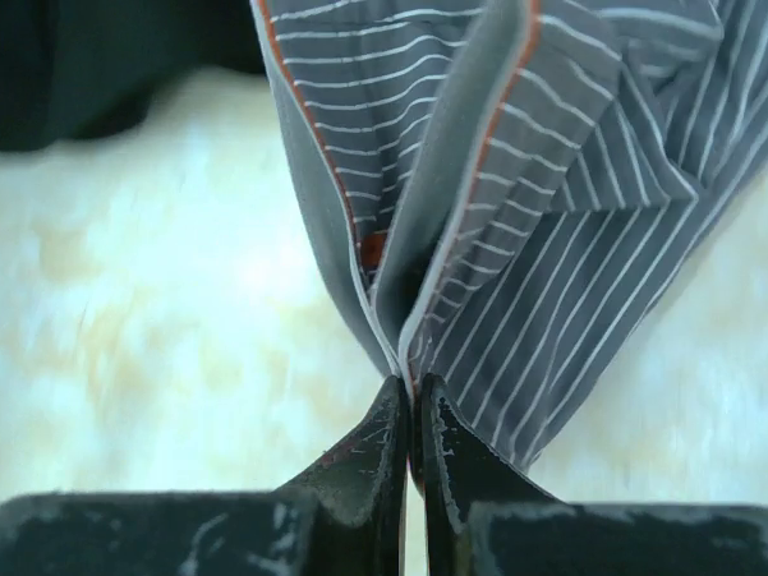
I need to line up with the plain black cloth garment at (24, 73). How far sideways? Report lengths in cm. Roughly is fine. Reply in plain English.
The side-to-side move that centers the gripper on the plain black cloth garment at (24, 73) is 14 cm to the left.
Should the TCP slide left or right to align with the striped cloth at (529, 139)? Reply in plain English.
From the hand's current position, the striped cloth at (529, 139) is to the right.
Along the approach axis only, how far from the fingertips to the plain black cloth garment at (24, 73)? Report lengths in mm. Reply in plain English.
Along the tool axis, the plain black cloth garment at (24, 73) sits beyond the tool tip by 112 mm.
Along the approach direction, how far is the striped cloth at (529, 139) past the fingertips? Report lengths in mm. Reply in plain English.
To be level with the striped cloth at (529, 139), the gripper must still advance 41 mm.
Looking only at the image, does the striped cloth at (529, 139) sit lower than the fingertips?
No.
